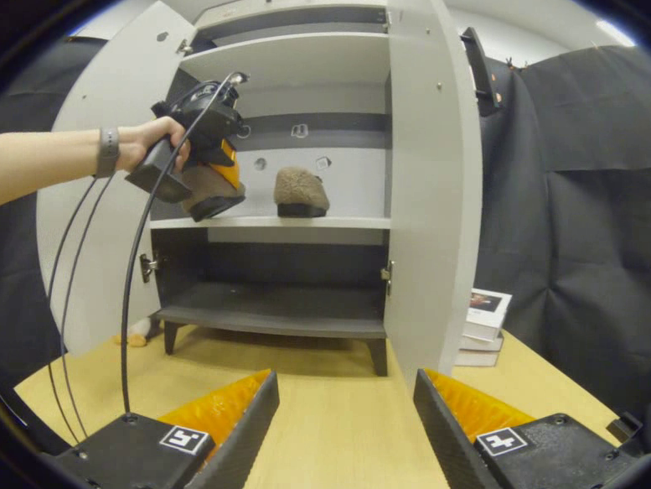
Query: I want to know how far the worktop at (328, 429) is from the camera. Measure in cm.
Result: 29.2 centimeters
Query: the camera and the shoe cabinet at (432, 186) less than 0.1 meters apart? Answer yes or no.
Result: no
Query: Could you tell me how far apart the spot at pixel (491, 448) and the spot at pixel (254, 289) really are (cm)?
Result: 59.2 centimeters
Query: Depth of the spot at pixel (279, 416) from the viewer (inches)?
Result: 12.5 inches
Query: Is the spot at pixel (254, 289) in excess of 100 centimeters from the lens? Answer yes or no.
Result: no
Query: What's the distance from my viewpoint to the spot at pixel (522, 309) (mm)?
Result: 861 millimeters
